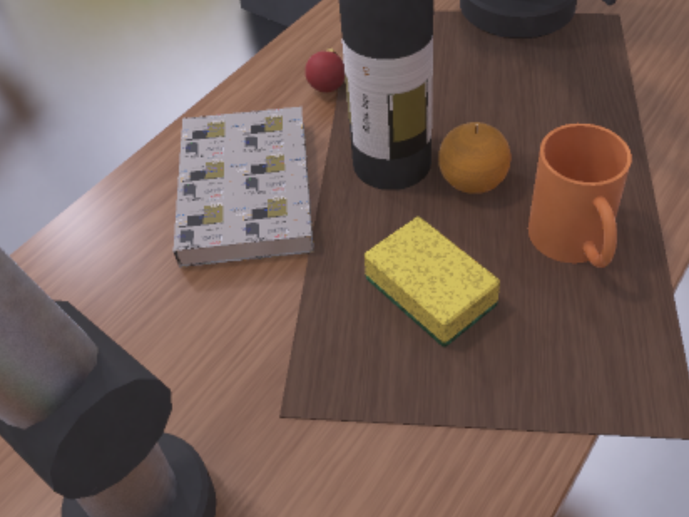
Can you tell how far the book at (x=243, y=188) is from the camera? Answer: 0.74m from the camera.
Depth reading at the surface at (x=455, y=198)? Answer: I'd estimate 0.74m.
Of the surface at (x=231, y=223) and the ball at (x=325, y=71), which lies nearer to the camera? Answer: Closer: the surface at (x=231, y=223)
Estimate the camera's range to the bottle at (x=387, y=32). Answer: I'd estimate 0.62m.
